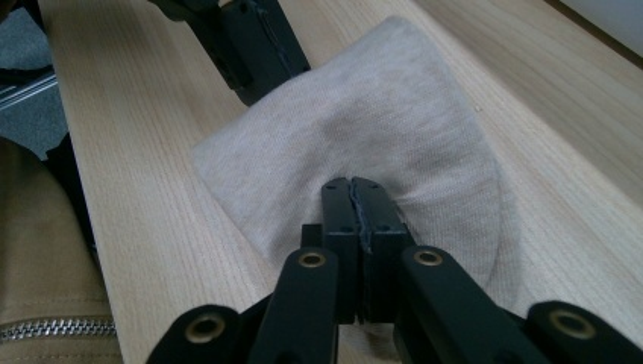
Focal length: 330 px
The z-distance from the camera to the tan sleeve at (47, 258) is 0.162 m.
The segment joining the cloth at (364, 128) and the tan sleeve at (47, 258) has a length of 0.174 m.
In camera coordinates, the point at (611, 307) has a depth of 0.099 m.
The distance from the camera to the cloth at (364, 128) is 0.085 m.
